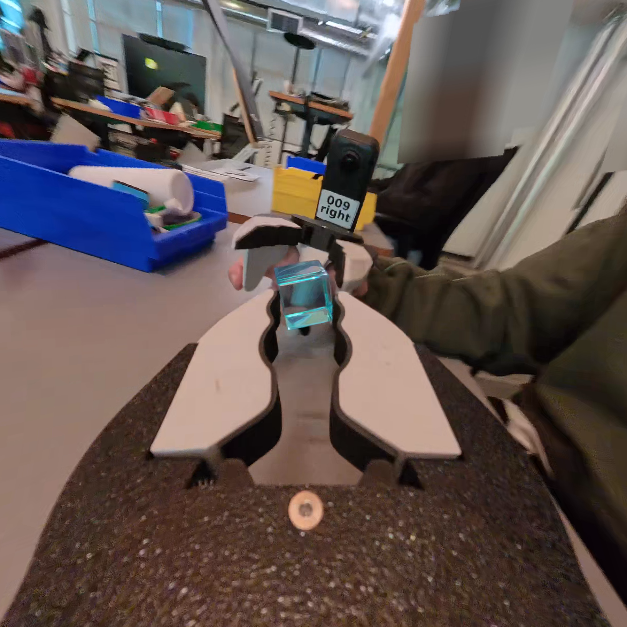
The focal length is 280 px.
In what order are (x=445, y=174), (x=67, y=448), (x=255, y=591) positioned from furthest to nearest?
(x=445, y=174)
(x=67, y=448)
(x=255, y=591)

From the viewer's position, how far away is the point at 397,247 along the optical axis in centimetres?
107.8

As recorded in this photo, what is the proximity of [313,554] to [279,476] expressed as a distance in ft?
0.54

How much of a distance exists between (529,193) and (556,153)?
0.40 m

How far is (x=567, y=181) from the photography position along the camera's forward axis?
296.3cm

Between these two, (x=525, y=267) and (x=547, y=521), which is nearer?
(x=547, y=521)

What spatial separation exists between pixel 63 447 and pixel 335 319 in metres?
0.19

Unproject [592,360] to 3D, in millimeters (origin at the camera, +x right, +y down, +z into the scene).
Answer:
(264, 46, 273)

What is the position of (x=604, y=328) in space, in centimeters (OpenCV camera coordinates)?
(27.3, 1.5, 27.1)

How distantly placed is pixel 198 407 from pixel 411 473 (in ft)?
0.17

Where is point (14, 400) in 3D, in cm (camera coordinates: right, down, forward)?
(-20.9, 6.1, 18.9)

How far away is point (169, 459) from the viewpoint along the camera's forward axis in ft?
0.20

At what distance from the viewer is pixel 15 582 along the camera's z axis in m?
0.12

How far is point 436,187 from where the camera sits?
0.97 m

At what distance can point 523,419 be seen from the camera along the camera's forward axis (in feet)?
1.04

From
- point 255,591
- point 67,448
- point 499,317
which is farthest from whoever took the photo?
point 499,317

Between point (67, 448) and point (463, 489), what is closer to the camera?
point (463, 489)

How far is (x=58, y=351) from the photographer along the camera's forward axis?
0.23m

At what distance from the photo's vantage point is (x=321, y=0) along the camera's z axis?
4305 millimetres

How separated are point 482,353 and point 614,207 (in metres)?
3.12

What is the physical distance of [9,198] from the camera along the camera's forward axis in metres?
0.35

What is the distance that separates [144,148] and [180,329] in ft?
2.05
